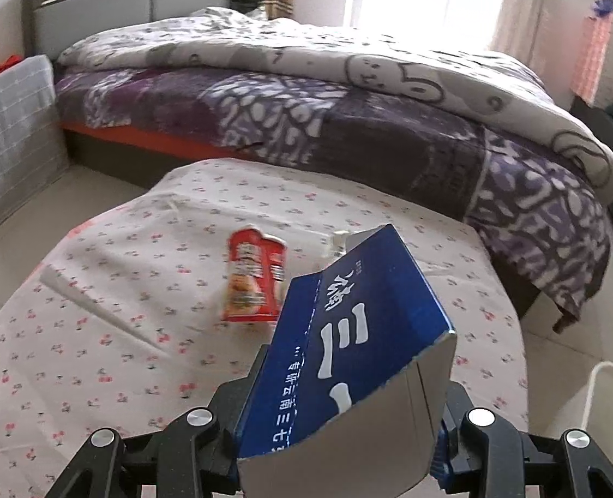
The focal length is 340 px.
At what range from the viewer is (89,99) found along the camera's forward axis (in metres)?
0.86

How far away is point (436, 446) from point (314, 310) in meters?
0.06

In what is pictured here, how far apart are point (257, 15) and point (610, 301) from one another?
255.7cm

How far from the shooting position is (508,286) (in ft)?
1.92

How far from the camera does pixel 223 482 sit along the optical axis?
0.202ft

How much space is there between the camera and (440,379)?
6.5 centimetres

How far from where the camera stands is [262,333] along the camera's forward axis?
31.5 centimetres

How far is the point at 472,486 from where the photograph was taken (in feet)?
0.18

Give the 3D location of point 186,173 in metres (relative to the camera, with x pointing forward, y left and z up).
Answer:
(0.541, 0.206, 0.130)

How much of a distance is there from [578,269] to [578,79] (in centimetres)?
208.6

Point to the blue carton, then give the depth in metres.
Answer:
[342,351], 0.082 metres

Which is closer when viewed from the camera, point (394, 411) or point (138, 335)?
point (394, 411)

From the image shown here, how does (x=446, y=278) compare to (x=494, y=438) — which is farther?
(x=446, y=278)

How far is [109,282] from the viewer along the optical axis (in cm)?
35.2

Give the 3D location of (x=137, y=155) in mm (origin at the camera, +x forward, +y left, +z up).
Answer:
(895, 511, 285)

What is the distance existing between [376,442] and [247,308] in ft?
0.77

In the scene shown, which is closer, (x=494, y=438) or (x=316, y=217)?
(x=494, y=438)

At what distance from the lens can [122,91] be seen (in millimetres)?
786
